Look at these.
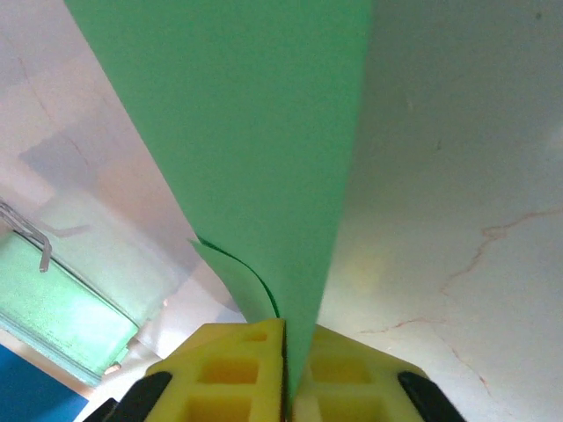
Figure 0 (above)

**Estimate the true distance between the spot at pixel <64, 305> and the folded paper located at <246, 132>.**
47.1 centimeters

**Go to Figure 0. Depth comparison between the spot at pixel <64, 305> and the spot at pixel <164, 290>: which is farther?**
the spot at pixel <64, 305>

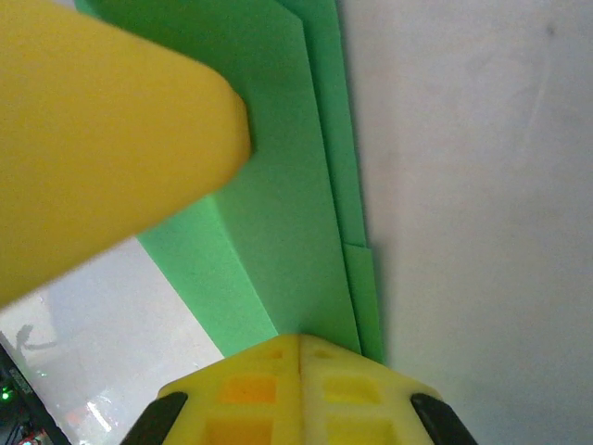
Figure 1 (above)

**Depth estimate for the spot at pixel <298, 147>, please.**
7.2 centimeters

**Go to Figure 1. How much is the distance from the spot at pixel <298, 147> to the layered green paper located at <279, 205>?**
1.4 centimeters

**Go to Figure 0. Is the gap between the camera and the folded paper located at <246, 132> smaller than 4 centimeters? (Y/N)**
N

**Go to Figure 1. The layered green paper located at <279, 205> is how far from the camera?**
8.0 centimeters

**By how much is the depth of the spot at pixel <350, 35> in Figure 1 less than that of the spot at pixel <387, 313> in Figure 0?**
5.6 centimeters

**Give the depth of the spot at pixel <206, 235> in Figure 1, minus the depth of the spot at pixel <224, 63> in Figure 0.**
2.8 centimeters

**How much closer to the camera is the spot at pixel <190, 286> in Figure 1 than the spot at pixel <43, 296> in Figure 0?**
31.3 centimeters

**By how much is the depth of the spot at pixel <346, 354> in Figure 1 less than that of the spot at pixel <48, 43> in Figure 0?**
3.0 centimeters

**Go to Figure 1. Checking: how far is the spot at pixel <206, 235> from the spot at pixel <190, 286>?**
2.5 centimeters

